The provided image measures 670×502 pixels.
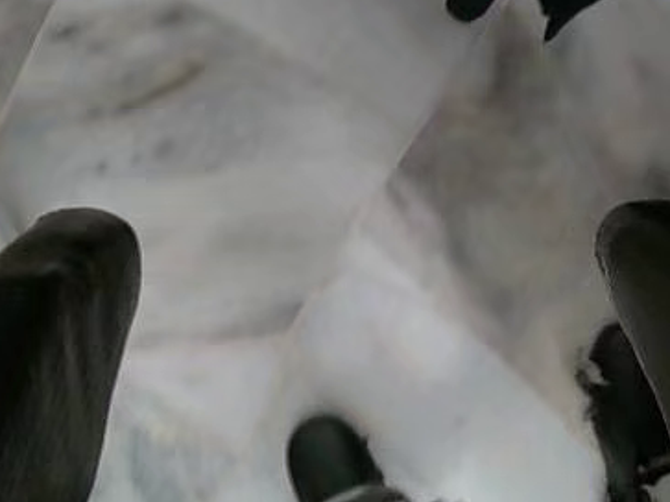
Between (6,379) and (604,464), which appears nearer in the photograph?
(6,379)

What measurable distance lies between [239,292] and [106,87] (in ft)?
0.696

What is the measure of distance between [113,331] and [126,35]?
61.0 centimetres

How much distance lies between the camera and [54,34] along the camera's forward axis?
64.1 cm

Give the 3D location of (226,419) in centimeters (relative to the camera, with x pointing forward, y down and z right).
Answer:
(62.7, 13.8, -8.9)

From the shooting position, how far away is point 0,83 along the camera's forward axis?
2.084 feet

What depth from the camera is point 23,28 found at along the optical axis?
2.098ft

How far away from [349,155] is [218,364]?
8.21 inches

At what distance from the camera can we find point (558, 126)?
0.661 meters

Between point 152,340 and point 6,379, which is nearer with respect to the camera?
point 6,379

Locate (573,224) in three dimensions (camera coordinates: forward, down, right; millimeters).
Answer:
(656, -24, 208)

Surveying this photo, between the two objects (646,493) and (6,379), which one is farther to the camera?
(646,493)

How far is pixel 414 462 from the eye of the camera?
63.5 centimetres

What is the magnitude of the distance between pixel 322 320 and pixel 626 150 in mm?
309

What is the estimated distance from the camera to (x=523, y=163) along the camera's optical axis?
657 millimetres

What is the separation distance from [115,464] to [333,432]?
0.587ft

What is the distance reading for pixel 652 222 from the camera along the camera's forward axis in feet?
0.310

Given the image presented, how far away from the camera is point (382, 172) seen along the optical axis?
650 millimetres

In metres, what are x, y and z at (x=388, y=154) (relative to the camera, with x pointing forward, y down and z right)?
(0.652, -0.085, 0.047)

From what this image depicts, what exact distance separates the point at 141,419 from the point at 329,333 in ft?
0.556

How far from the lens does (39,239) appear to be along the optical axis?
85 mm
